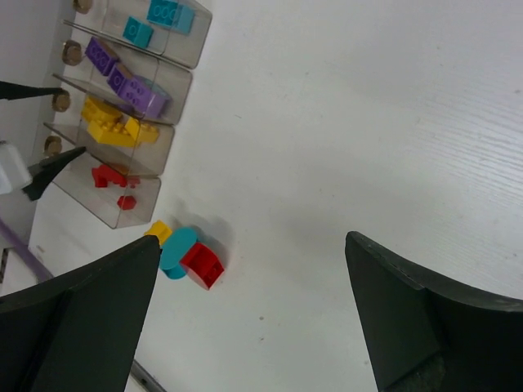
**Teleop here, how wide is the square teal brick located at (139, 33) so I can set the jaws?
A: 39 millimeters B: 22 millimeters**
A

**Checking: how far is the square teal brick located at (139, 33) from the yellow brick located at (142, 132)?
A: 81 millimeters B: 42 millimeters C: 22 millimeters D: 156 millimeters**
D

